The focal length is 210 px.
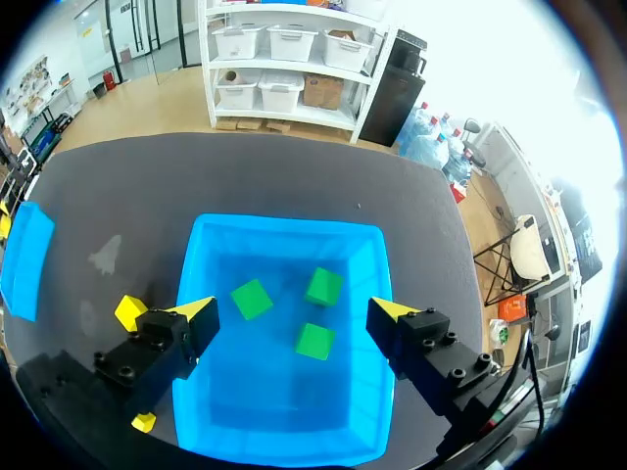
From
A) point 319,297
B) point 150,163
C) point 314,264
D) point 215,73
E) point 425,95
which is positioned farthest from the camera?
point 425,95

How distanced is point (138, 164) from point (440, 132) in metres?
1.547

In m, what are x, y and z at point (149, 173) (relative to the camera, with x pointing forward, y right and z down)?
(0.267, -0.251, -0.091)

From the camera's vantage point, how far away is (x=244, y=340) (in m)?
0.182

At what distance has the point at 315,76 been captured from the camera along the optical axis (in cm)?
114.0

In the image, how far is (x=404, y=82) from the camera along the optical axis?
38.77 inches

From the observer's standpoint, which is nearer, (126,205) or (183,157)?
(126,205)

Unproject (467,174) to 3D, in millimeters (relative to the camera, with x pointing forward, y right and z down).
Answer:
(987, 1082, -350)

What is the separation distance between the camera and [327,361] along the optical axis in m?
0.179

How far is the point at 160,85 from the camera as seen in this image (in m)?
1.775

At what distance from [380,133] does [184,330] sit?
5.467ft

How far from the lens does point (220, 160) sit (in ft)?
0.962

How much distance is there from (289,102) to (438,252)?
1324 millimetres

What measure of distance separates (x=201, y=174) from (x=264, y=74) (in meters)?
1.353

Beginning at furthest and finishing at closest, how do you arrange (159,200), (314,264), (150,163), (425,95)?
(425,95) → (150,163) → (159,200) → (314,264)

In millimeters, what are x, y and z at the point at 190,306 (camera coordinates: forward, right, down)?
(84, -53, 38)

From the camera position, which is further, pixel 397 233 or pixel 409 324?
pixel 397 233

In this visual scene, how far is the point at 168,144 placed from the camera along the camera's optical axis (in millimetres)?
302

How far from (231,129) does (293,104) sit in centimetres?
51.5

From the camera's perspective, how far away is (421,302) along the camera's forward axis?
22.3 cm

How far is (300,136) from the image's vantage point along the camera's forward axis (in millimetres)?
1408

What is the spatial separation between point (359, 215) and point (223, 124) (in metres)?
1.485

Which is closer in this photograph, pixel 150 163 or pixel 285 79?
pixel 150 163
